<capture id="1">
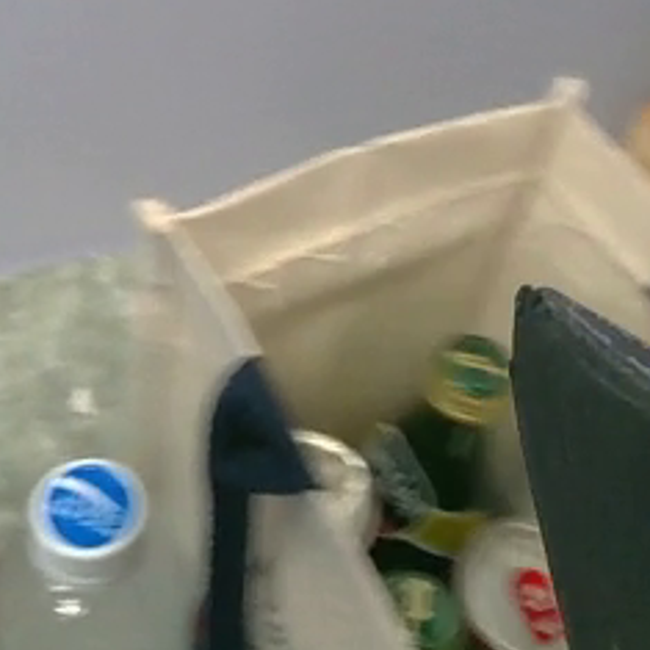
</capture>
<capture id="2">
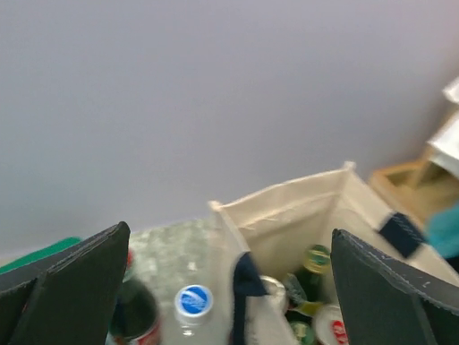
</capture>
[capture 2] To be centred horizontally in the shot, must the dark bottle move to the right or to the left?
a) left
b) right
a
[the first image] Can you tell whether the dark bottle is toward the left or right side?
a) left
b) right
b
